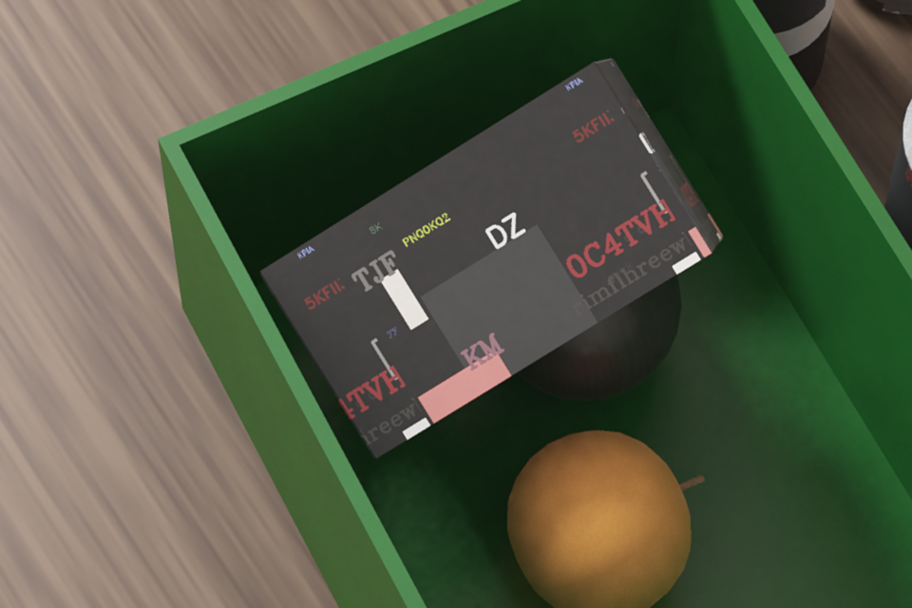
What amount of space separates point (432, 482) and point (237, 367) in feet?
0.271

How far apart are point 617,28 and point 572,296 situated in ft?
0.465

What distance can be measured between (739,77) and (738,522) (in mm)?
154

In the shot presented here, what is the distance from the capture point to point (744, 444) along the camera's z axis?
122.7cm

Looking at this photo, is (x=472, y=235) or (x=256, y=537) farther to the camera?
(x=256, y=537)

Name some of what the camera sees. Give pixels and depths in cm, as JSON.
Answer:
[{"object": "box", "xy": [492, 256], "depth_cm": 111.9}]

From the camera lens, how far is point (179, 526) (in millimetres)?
1216

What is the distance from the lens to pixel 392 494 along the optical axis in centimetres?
121.8

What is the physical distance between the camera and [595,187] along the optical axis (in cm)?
111.3

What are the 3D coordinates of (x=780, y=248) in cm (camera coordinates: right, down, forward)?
(11.4, -2.0, 123.8)

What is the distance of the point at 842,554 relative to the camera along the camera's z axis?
1.208 m

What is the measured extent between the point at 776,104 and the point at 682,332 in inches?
4.24

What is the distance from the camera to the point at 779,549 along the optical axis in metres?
1.209

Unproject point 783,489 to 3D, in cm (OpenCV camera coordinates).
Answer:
(11.4, 6.5, 121.9)

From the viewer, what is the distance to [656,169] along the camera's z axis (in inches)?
43.71

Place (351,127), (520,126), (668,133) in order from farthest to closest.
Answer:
1. (668,133)
2. (351,127)
3. (520,126)

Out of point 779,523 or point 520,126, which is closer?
point 520,126

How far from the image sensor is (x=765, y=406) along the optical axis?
4.050ft
